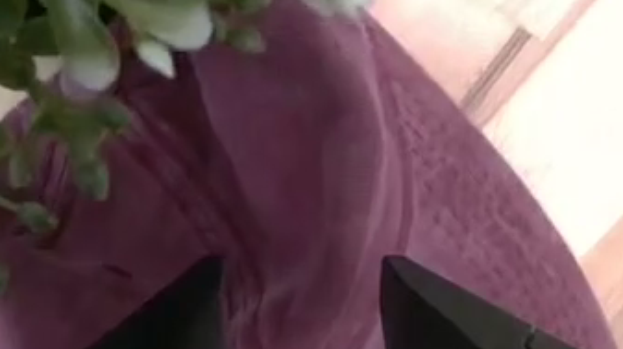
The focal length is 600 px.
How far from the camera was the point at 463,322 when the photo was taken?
0.253 ft

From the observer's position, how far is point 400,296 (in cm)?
9.3

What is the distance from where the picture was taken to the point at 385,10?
0.584ft

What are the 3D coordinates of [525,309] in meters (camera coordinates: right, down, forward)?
(0.052, 0.033, 0.152)

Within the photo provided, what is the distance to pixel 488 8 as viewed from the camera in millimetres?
177

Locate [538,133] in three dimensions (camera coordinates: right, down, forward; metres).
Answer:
(0.064, -0.011, 0.177)

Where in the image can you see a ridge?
[300,196]

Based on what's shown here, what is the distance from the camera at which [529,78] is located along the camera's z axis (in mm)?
177

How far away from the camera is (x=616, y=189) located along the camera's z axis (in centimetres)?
17.7

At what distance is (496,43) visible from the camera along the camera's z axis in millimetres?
177

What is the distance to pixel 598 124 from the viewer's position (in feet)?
0.579
